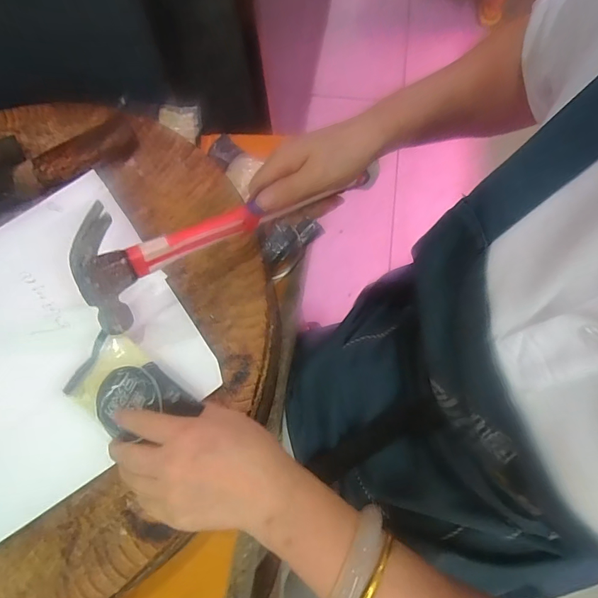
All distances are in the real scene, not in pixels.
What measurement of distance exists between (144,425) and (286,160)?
22.9 centimetres

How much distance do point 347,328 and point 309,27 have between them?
144.5 cm

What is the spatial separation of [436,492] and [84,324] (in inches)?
15.20

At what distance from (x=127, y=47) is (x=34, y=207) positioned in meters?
0.296

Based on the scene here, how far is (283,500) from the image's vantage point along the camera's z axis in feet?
0.859

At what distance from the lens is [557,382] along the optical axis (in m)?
0.206

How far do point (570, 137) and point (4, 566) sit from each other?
0.461m

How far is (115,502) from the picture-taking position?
32.0 cm

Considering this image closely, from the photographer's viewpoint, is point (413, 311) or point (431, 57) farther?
point (431, 57)

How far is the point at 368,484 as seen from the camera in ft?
1.540

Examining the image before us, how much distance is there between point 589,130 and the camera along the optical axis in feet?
0.651

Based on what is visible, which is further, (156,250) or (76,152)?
(76,152)

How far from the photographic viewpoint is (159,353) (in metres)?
0.355

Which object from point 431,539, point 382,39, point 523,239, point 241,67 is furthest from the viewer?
point 382,39

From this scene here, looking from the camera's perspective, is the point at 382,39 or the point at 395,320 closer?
the point at 395,320

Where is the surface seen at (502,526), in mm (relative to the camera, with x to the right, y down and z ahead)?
(203, 226, 414)

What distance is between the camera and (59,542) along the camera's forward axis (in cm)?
31.2

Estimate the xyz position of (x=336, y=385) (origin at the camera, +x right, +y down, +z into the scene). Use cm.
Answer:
(4.4, 10.1, 48.6)

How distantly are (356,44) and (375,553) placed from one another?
1519 millimetres

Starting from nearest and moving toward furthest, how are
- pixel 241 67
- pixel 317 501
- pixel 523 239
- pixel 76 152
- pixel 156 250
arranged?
pixel 523 239
pixel 317 501
pixel 156 250
pixel 76 152
pixel 241 67

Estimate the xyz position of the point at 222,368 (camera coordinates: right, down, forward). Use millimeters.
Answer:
(-64, 59, 351)

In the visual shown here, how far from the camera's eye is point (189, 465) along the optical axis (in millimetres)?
266

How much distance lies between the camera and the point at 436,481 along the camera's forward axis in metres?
0.437
